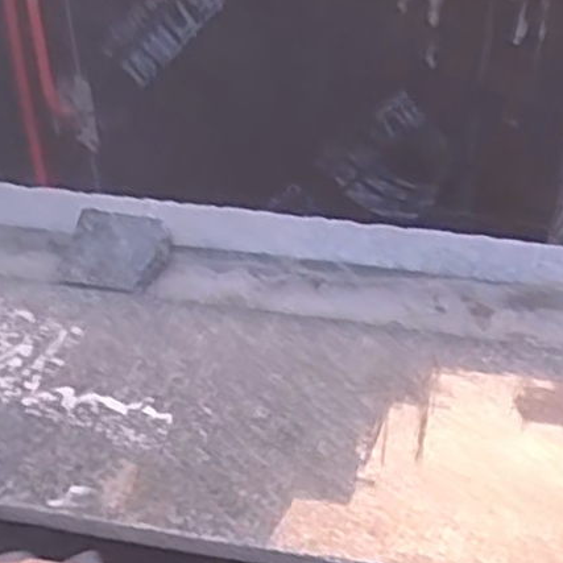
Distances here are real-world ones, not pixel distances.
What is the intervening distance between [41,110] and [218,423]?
165.1 centimetres

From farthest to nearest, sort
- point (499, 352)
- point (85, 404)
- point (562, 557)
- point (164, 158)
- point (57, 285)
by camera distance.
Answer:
point (164, 158), point (57, 285), point (499, 352), point (85, 404), point (562, 557)

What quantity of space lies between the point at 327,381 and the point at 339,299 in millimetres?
110

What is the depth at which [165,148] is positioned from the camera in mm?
1924

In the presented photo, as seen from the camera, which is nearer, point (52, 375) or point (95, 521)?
point (95, 521)

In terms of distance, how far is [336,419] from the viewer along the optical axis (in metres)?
0.38

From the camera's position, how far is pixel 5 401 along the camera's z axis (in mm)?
378

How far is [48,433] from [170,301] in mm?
151

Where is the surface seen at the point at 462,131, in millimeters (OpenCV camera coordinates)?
(357, -296, 1726)

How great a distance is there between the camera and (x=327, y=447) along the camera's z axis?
354mm

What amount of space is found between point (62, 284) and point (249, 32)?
49.84 inches

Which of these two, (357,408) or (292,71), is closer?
(357,408)

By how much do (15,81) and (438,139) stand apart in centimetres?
86.9

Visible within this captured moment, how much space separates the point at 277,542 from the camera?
294 mm

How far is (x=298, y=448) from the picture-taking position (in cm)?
35.3

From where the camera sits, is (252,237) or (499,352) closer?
(499,352)

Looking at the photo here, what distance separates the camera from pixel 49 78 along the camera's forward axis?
186.2cm

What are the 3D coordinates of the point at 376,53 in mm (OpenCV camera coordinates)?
(176, -422, 1634)

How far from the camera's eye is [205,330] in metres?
0.46

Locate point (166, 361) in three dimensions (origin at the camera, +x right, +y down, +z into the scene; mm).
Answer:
(-54, 38, 421)

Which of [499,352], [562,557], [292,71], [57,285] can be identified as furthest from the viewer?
[292,71]

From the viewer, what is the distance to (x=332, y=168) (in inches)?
73.87

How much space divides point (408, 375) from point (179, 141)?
5.098 feet
